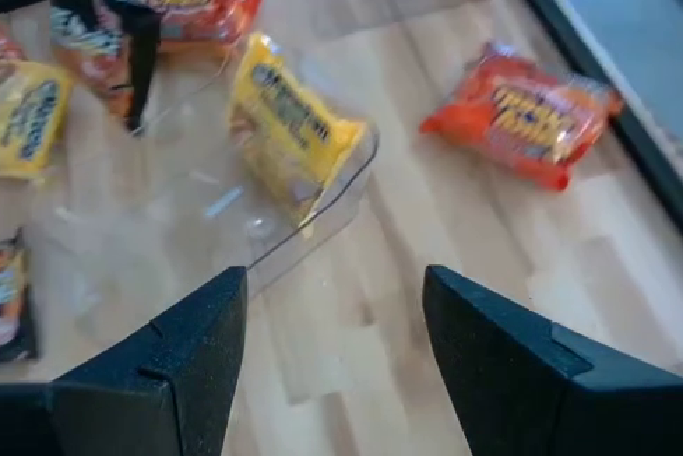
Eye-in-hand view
### sideways offset the dark packet at <105, 25> vs gripper
In centimetres, please. Round it. Answer in JSON. Count right as positive.
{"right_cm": -17}

### Do we move right or left to line up with the yellow packet at <295, 139>? Answer in JSON.
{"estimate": "left"}

### How far does the arm still need to advance before the fingertips are even with the yellow packet at <295, 139> (centimetres)? Round it. Answer in JSON.
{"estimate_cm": 28}

### Along the gripper's pointing direction, would the dark packet at <105, 25> lie beyond a 12 cm advance? Answer in JSON.
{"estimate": true}

